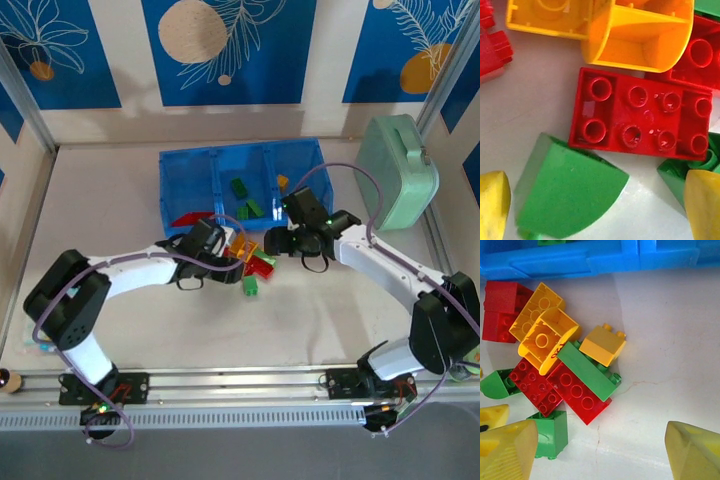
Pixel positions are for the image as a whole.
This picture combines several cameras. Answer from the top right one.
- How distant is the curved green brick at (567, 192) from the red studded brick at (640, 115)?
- The 3D distance between the red studded brick at (640, 115) and the curved green brick at (567, 192) comes to 4.3 centimeters.
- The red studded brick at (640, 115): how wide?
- The breadth of the red studded brick at (640, 115) is about 3.1 centimeters.
